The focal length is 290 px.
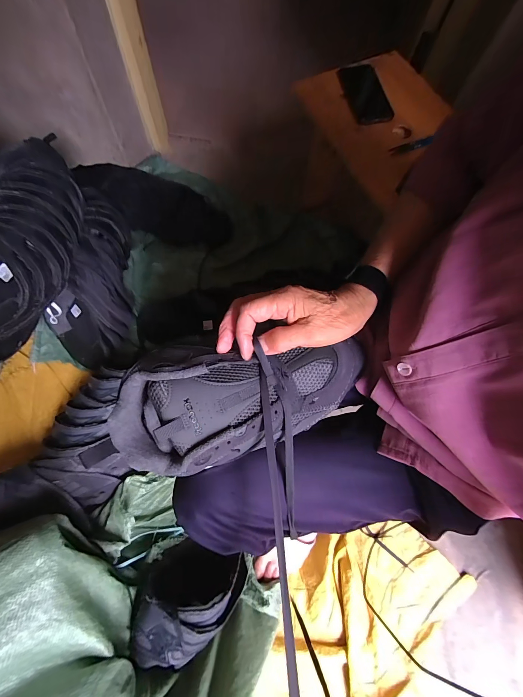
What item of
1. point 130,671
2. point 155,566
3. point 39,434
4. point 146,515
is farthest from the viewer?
point 39,434

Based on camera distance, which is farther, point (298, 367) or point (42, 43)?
point (42, 43)

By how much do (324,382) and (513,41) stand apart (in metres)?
0.767

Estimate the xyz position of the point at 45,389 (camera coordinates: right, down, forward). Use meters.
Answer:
(-0.577, 0.110, 0.764)

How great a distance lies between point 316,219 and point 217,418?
0.822m

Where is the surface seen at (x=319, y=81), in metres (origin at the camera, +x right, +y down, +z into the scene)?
(0.126, -0.583, 0.624)

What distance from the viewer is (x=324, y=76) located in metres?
0.622

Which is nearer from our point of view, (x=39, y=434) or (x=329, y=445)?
(x=329, y=445)

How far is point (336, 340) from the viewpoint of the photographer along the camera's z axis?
27.6cm

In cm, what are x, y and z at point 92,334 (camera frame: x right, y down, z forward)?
(-45.8, -3.7, 77.3)

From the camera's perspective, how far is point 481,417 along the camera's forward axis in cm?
23.9

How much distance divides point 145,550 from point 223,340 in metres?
0.594

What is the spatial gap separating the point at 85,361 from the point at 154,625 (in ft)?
1.967

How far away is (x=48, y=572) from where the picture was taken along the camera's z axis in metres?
0.389

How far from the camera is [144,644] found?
471mm

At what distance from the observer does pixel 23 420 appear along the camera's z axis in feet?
2.418

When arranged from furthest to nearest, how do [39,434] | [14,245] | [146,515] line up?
1. [39,434]
2. [146,515]
3. [14,245]

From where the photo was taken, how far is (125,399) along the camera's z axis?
27.8 centimetres

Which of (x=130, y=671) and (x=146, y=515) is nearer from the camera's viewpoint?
(x=130, y=671)

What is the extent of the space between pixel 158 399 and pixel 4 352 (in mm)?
622

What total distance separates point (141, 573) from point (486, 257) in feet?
2.460

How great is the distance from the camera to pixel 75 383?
0.767 meters

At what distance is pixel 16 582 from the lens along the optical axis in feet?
1.224
